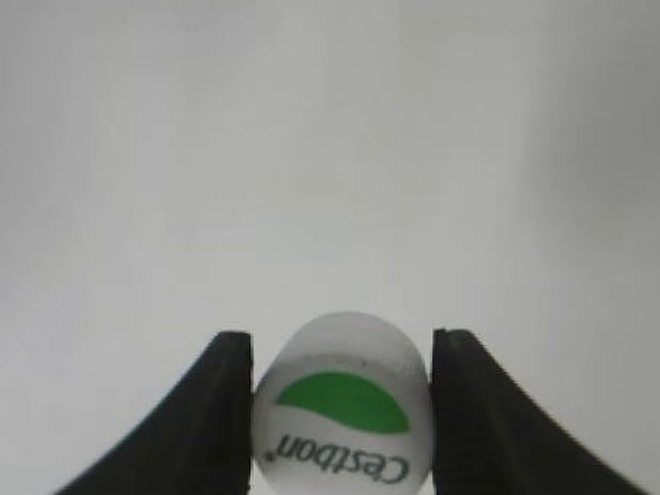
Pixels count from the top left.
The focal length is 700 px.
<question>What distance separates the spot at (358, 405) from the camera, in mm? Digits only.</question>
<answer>112</answer>
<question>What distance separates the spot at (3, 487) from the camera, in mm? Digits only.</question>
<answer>223</answer>
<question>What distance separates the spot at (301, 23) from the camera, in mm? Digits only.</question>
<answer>185</answer>
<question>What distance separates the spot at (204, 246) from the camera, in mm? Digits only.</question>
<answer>200</answer>
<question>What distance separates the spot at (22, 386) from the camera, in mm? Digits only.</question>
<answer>215</answer>
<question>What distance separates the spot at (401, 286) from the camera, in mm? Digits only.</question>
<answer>196</answer>
